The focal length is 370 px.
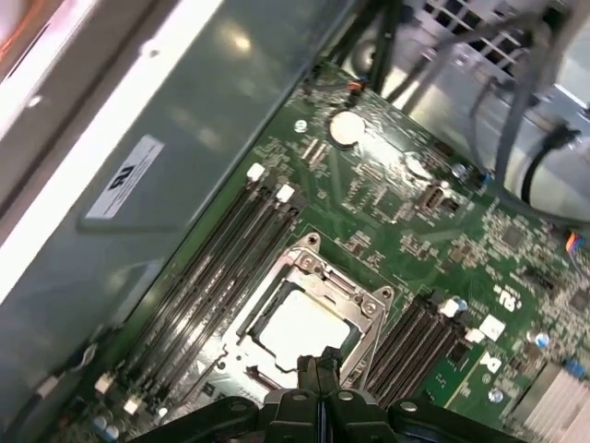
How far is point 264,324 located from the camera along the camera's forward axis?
0.711ft

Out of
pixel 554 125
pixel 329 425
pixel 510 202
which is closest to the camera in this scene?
pixel 329 425

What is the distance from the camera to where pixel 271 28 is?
0.135 metres

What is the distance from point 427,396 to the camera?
215 millimetres

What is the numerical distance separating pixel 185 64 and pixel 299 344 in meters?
0.167

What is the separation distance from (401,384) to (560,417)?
0.097 m

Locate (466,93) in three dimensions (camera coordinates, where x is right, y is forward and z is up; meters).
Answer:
(0.114, 0.239, 0.088)

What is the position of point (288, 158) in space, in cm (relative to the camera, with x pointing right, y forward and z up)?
(-0.4, 22.4, 4.2)

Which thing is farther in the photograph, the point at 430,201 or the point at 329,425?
the point at 430,201

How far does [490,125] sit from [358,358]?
0.569ft

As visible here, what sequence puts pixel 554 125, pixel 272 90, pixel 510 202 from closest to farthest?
pixel 272 90 < pixel 510 202 < pixel 554 125

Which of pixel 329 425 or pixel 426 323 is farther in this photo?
pixel 426 323

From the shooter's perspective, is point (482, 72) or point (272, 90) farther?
point (482, 72)

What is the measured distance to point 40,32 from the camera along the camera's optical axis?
24.0cm

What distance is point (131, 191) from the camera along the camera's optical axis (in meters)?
0.120

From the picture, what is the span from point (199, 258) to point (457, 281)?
15.9 cm

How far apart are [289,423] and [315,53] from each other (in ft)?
0.658

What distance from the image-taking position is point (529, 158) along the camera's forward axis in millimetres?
236

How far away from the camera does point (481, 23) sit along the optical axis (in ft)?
0.690

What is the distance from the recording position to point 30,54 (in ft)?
0.788

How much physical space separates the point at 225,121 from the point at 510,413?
0.789 feet

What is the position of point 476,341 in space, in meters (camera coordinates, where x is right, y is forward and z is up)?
(0.103, 0.206, -0.065)

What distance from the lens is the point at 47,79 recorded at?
7.1cm
